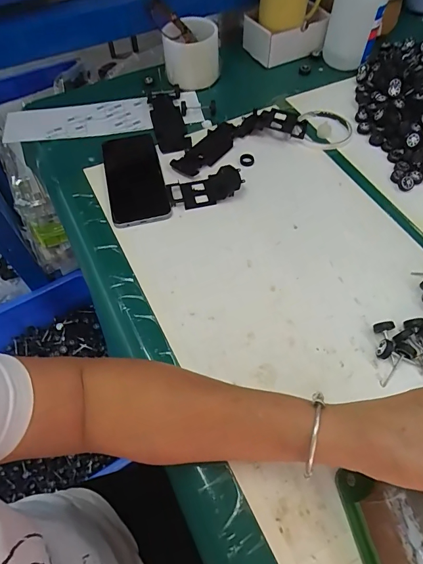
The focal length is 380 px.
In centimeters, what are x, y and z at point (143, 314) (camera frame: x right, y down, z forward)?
(-7.4, 3.5, 41.2)

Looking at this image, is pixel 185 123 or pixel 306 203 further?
pixel 185 123

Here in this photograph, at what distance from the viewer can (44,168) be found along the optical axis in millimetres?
581

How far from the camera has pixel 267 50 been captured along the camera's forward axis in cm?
62.9

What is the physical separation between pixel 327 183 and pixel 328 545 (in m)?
0.408

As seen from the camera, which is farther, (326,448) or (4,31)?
(4,31)

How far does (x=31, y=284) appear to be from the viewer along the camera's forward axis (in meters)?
1.019

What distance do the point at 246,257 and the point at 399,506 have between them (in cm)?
27.5

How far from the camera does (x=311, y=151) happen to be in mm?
545

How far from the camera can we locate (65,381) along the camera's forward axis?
0.309 m

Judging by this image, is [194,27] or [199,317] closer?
[199,317]

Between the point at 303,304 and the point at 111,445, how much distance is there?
9.36 inches

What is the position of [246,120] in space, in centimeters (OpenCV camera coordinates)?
(5.3, -24.5, 57.7)

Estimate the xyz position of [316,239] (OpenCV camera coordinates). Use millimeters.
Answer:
(128, -52, 465)

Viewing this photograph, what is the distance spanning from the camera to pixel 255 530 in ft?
1.001

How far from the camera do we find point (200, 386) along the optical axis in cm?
30.2

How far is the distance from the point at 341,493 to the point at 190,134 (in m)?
0.483

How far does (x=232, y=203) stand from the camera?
49.1 cm

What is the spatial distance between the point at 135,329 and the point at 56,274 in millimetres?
675

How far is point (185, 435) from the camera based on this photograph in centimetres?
29.9

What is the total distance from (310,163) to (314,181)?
0.037 m

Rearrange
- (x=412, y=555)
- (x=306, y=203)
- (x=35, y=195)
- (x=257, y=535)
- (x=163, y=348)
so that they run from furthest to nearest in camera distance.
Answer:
(x=35, y=195) → (x=306, y=203) → (x=163, y=348) → (x=257, y=535) → (x=412, y=555)

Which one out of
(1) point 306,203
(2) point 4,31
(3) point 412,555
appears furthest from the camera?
(2) point 4,31
